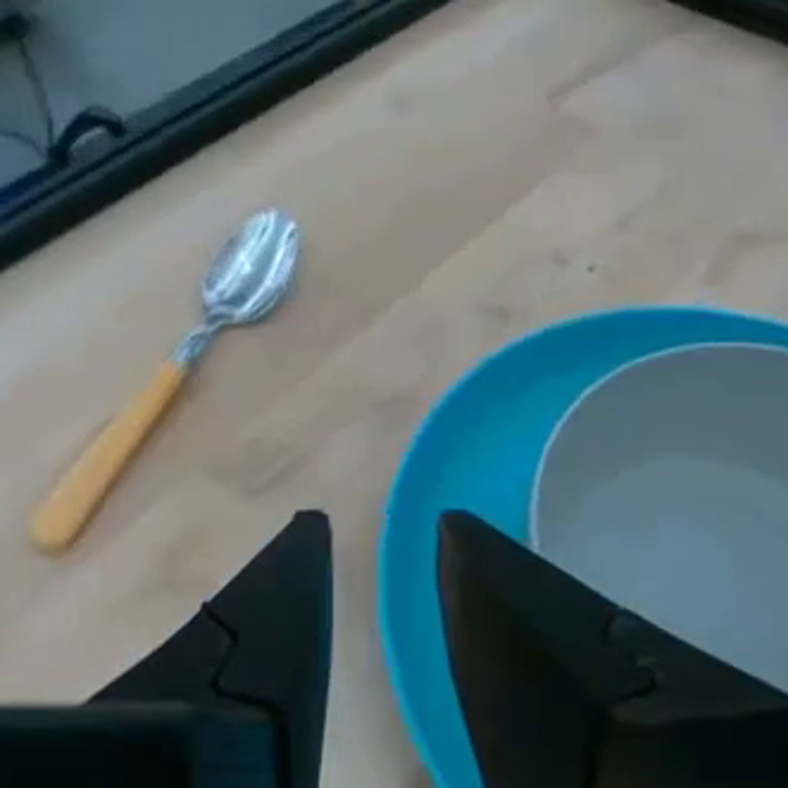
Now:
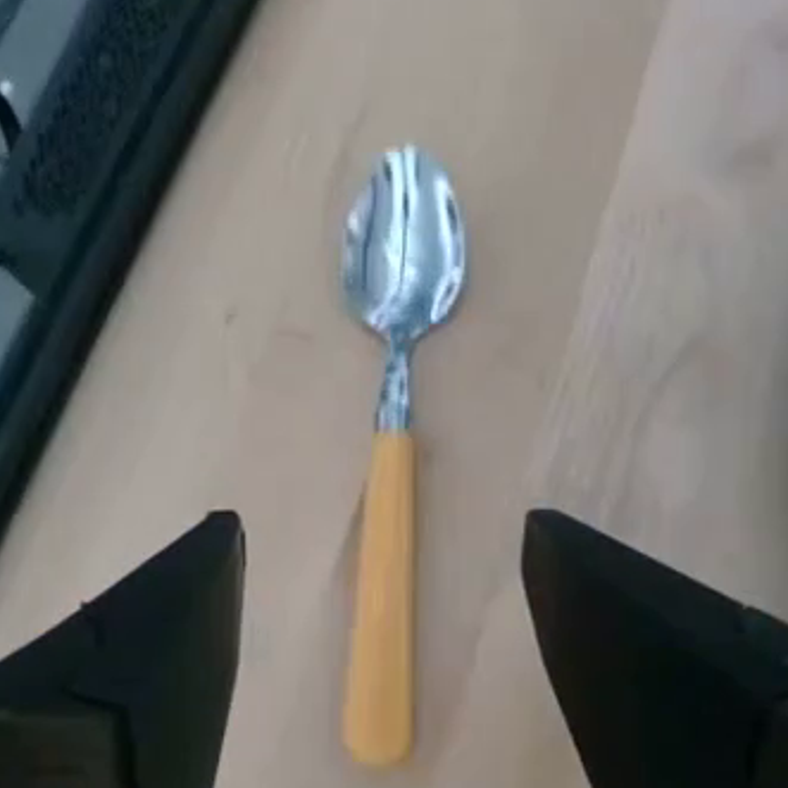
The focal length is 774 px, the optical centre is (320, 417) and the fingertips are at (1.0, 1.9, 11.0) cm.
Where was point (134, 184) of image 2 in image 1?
[120, 165]
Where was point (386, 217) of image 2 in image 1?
[248, 234]
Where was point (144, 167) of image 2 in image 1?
[132, 158]
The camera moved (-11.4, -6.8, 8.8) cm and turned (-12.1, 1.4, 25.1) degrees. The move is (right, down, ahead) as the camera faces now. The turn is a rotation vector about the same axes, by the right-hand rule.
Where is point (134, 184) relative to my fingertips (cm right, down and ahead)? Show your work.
Same point in image 1: (120, 165)
Lens distortion: small
Without the rotation = (120, 165) rotated by (12.1, -1.4, -25.1) degrees = (-51, 99)
Shift in x = -51 - 134 = -185 px
Pixels from centre = -51 - 320 = -371 px
Depth = (focal length * move right - pixels from centre * move ahead) / shift = (774 * (-11.4) - (-371) * 8.8) / (-185) = (-8823.6 - (-3264.8)) / (-185) = -5558.8 / (-185) = 30.0 cm
Right of the camera = (x - centre x) * depth / focal length = (134 - 320) * 30.0 / 774 = -7.2 cm
Down from the camera = (y - centre y) * depth / focal length = (184 - 417) * 30.0 / 774 = -9.0 cm
From the fingertips = (right, down, depth) - fingertips = (-7.2, -9.0, 30.0) - (1.0, 1.9, 11.0) = (-8.2, -10.9, 19.0) cm
Would closing now pinch that exact spot? no
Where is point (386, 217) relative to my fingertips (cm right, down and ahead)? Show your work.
Same point in image 1: (248, 234)
Lens distortion: small
Without the rotation = (248, 234) rotated by (12.1, -1.4, -25.1) degrees = (110, 112)
Shift in x = 110 - 386 = -276 px
Pixels from centre = 110 - 320 = -210 px
Depth = (focal length * move right - pixels from centre * move ahead) / shift = (774 * (-11.4) - (-210) * 8.8) / (-276) = (-8823.6 - (-1848)) / (-276) = -6975.6 / (-276) = 25.3 cm
Right of the camera = (x - centre x) * depth / focal length = (386 - 320) * 25.3 / 774 = 2.2 cm
Down from the camera = (y - centre y) * depth / focal length = (217 - 417) * 25.3 / 774 = -6.5 cm
From the fingertips = (right, down, depth) - fingertips = (2.2, -6.5, 25.3) - (1.0, 1.9, 11.0) = (1.2, -8.4, 14.3) cm
Would closing now pinch that exact spot? no
